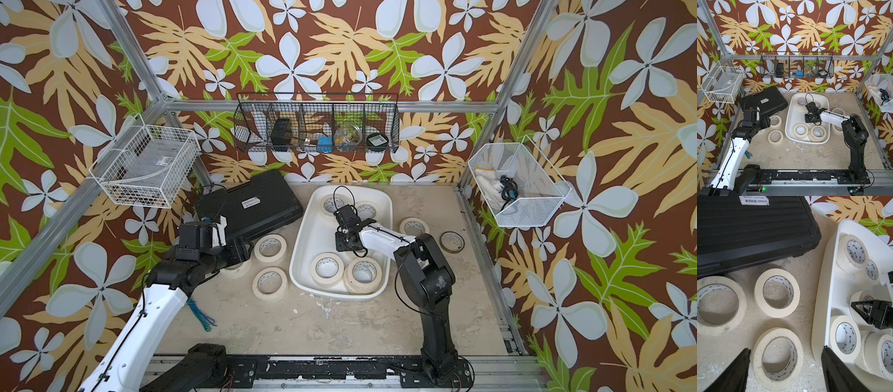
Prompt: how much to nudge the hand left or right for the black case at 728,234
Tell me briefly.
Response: Roughly 4.7 inches to the left for the black case at 728,234.

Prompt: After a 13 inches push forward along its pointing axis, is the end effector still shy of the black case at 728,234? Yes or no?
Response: No

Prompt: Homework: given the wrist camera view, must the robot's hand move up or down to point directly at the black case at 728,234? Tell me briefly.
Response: Camera frame says up.

